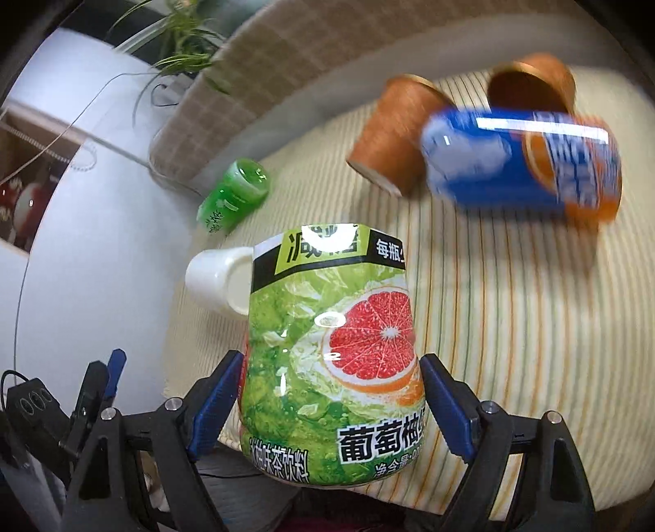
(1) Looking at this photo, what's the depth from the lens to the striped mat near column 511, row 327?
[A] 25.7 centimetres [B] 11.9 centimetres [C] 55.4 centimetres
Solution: B
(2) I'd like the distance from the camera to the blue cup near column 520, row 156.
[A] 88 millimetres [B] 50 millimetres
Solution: A
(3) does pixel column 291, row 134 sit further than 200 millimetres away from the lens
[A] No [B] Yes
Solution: B
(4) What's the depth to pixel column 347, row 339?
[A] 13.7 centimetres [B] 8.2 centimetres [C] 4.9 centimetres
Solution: B
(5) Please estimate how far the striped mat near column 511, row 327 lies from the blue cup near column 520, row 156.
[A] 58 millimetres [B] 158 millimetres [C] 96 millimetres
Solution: C
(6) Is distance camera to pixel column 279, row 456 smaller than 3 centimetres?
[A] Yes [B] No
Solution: B
